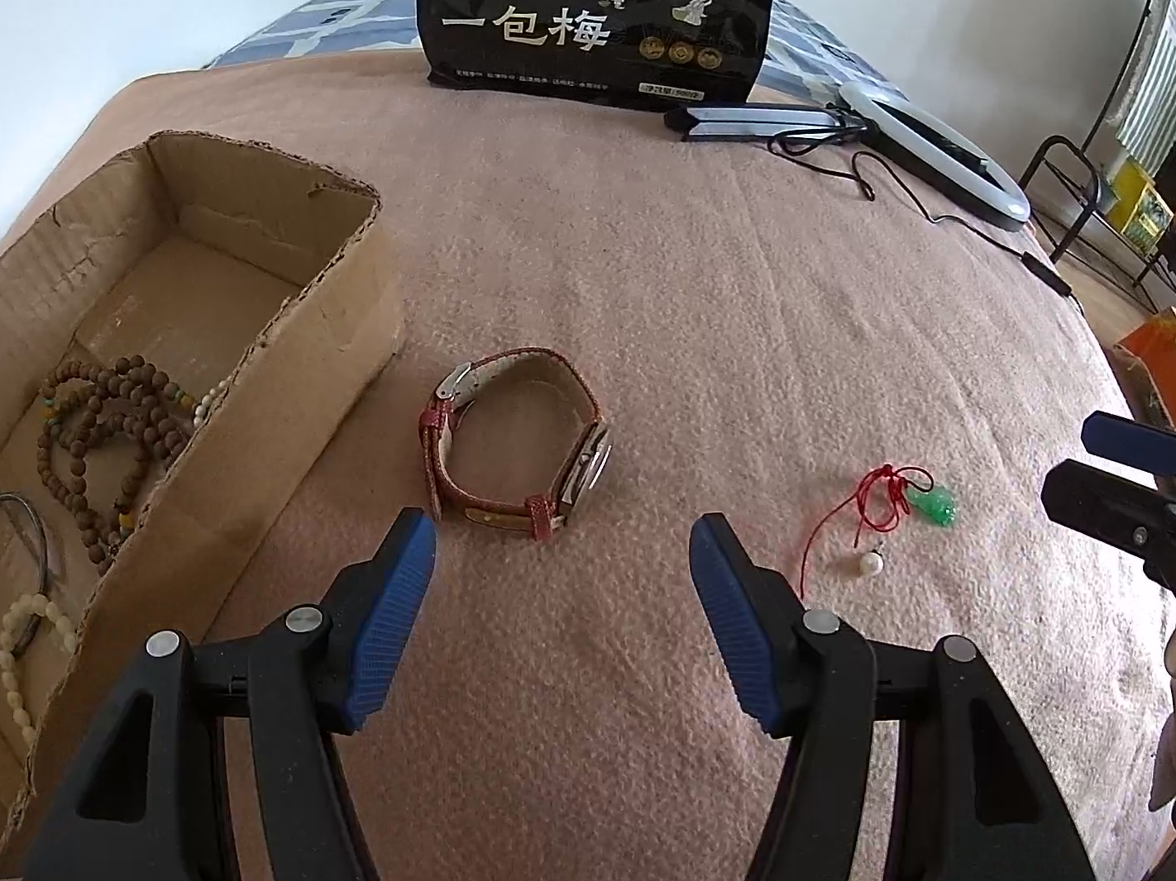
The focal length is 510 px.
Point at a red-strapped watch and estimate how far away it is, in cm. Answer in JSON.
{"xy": [545, 511], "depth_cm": 13.4}
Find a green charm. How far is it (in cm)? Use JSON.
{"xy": [935, 504], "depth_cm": 16.0}
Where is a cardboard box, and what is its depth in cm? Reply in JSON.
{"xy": [214, 258], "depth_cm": 19.1}
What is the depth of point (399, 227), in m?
0.22
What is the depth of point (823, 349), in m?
0.20
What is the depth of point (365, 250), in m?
0.13
